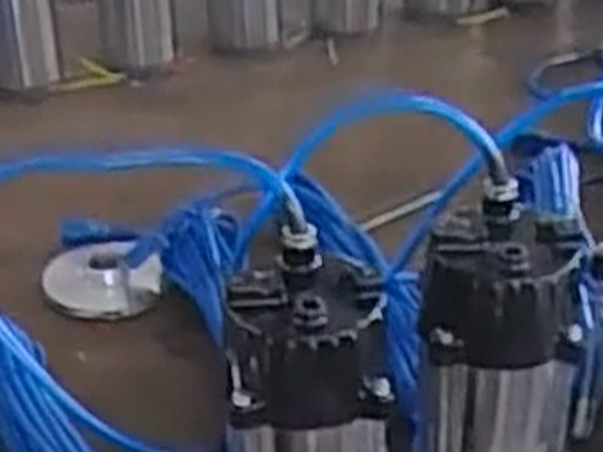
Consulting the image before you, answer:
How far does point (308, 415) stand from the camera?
701mm

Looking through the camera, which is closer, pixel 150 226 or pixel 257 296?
pixel 257 296

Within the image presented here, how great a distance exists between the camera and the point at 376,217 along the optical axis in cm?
124.1

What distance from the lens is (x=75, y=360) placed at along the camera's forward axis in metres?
1.024

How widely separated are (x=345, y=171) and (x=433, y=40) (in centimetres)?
45.4

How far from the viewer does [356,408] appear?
0.693m

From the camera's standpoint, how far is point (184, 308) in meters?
1.117

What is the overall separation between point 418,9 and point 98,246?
2.329 ft

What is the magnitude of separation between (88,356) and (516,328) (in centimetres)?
41.2

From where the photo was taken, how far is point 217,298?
1088 mm

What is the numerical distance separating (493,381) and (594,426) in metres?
0.176

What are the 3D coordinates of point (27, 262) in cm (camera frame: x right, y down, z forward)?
(-25.8, 3.5, 119.9)

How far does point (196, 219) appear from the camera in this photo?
1.120 meters

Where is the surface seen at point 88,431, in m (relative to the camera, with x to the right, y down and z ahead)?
(-0.148, 0.142, 0.874)

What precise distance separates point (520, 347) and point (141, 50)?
1.050m

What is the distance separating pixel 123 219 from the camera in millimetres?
1214

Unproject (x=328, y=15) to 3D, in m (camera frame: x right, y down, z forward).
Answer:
(0.035, -0.275, 1.695)

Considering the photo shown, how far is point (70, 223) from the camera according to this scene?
4.013 feet

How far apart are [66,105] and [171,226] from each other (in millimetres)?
441
